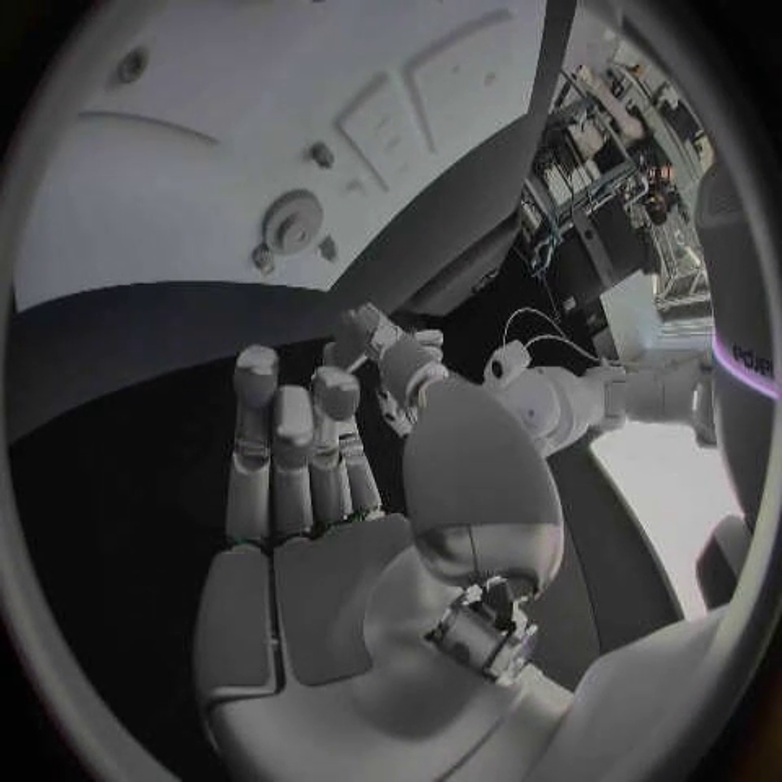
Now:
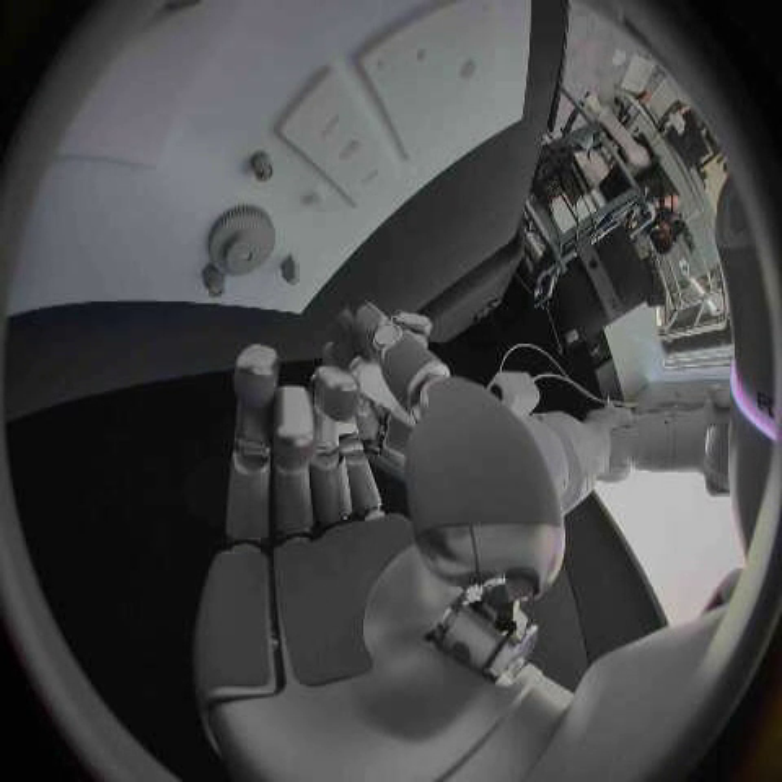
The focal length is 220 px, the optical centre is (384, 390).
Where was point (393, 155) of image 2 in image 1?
[424, 149]
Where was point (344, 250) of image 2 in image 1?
[373, 230]
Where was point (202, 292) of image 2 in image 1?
[254, 271]
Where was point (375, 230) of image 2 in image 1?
[400, 212]
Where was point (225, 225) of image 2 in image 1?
[282, 209]
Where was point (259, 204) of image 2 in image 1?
[313, 190]
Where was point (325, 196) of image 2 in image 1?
[366, 183]
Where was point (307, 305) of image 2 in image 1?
[333, 283]
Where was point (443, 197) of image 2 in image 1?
[458, 181]
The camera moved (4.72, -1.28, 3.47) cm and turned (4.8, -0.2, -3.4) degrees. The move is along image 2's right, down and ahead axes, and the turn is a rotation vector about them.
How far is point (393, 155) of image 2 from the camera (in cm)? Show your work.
In image 1: (424, 149)
Lens distortion: too large to triangulate
Depth by eye: about 16.2 cm
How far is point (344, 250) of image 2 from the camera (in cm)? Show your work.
In image 1: (373, 230)
Lens distortion: too large to triangulate
Depth by eye: about 26.1 cm
